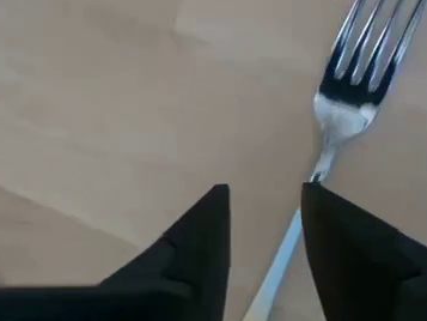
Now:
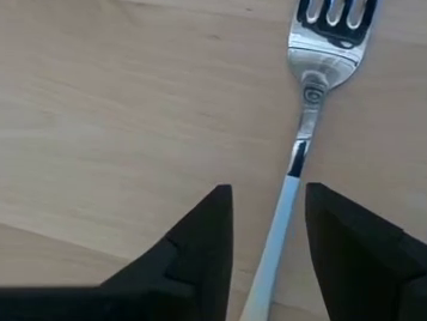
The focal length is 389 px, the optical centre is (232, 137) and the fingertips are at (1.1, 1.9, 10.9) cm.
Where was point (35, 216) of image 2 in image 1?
[79, 206]
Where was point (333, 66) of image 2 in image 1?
[350, 120]
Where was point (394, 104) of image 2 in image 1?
[397, 159]
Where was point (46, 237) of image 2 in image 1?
[86, 226]
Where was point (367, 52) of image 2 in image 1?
[381, 112]
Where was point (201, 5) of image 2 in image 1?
[245, 48]
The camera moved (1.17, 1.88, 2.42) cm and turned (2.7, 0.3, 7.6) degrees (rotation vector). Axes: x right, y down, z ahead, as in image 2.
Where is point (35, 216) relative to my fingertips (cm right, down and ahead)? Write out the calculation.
Match in image 1: (79, 206)
Lens distortion: small
Without the rotation = (79, 206) rotated by (-2.7, -0.3, -7.6) degrees = (87, 245)
Disparity in x = 87 − 35 = 52 px
Pixels from centre = 87 − 232 = -145 px
Depth = (focal length × move right − pixels from centre × move ahead) / disparity = (389 × 1.17 − (-145) × 2.42) / 52 = (455.13 − (-350.9)) / 52 = 806.03 / 52 = 15.5 cm
Right of the camera = (x − centre x) × depth / focal length = (35 − 232) × 15.5 / 389 = -7.8 cm
Down from the camera = (y − centre y) × depth / focal length = (216 − 137) × 15.5 / 389 = 3.1 cm
Offset = (right, down, depth) − fingertips = (-7.8, 3.1, 15.5) − (1.1, 1.9, 10.9) = (-8.9, 1.2, 4.6) cm
Would closing now pinch that exact spot? no
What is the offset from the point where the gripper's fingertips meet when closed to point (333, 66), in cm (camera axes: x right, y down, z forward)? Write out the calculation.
Match in image 1: (350, 120)
Lens distortion: small
Without the rotation = (350, 120) rotated by (-2.7, -0.3, -7.6) degrees = (346, 123)
Disparity in y = 123 − 66 = 57 px
Pixels from centre = 123 − 137 = -14 px
Depth = (focal length × move down − pixels from centre × move ahead) / disparity = (389 × 1.88 − (-14) × 2.42) / 57 = (731.32 − (-33.88)) / 57 = 765.2 / 57 = 13.4 cm
Right of the camera = (x − centre x) × depth / focal length = (333 − 232) × 13.4 / 389 = 3.5 cm
Down from the camera = (y − centre y) × depth / focal length = (66 − 137) × 13.4 / 389 = -2.4 cm
Offset = (right, down, depth) − fingertips = (3.5, -2.4, 13.4) − (1.1, 1.9, 10.9) = (2.4, -4.3, 2.5) cm
Would closing now pinch that exact spot? no
